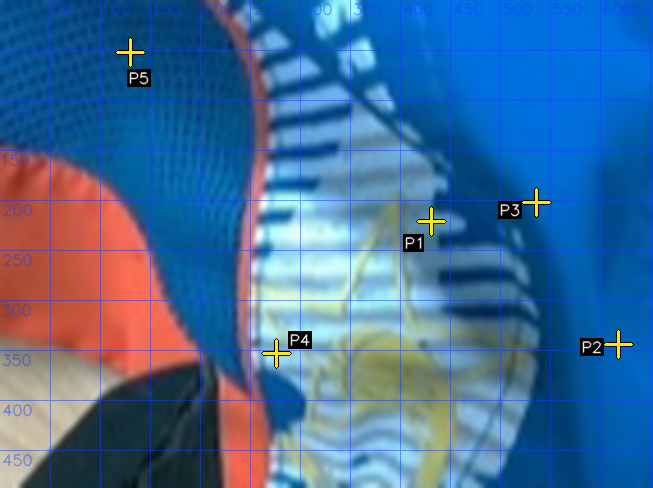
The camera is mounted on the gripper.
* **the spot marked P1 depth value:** 110 mm
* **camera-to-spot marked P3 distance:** 85 mm
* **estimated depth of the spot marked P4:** 127 mm
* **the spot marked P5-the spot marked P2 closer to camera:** The spot marked P2
